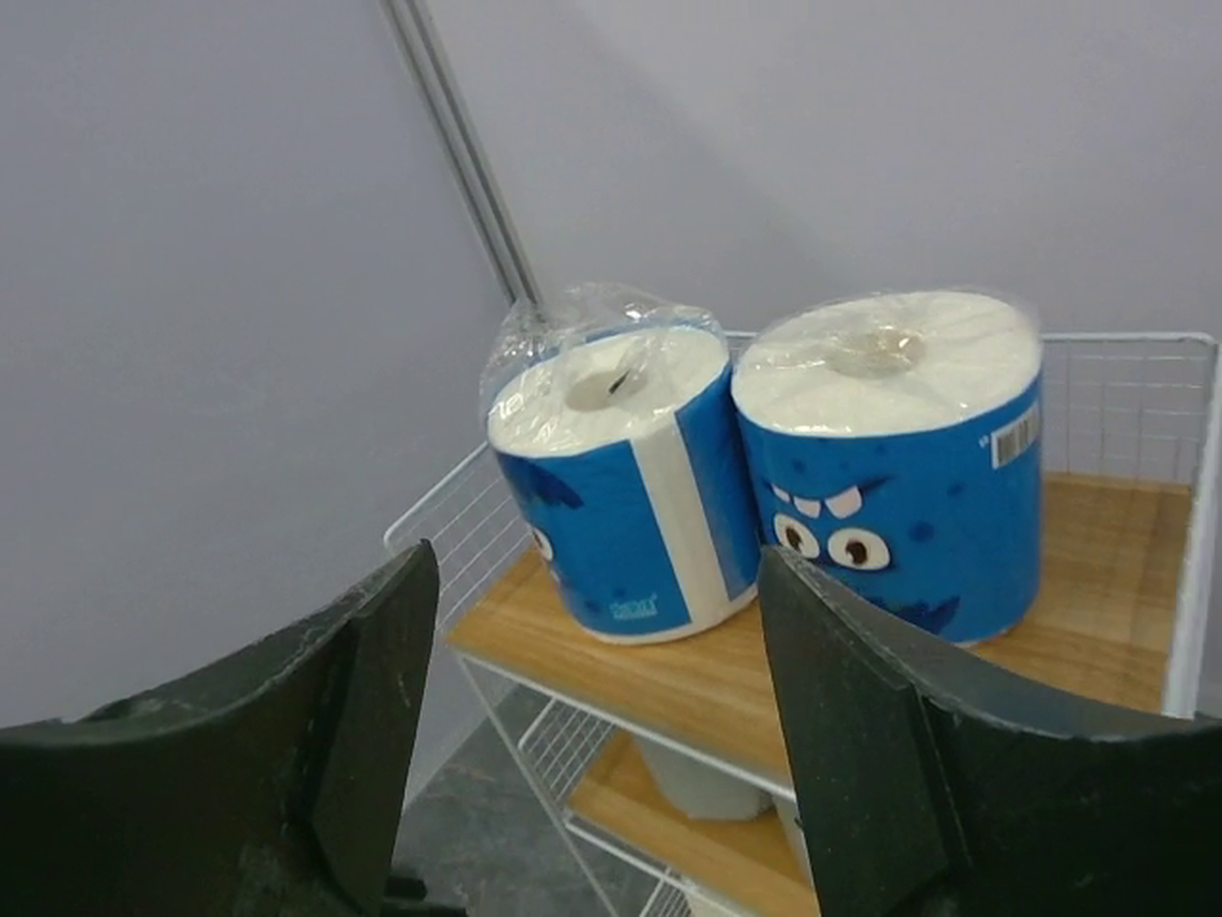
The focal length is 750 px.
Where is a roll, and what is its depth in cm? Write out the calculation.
Position in the image: (888, 409)
Endpoints: (748, 465), (1038, 467)
Apparent size = √((1038 - 748)² + (467 - 465)²) = 290 px
Physical size ≈ 9.7 cm
Distance from the camera = focal length × physical size / apparent size = 750 × 9.7 / 290 = 25.1 cm
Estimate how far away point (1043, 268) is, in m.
0.533
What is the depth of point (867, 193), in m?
0.581
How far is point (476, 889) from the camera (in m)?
0.716
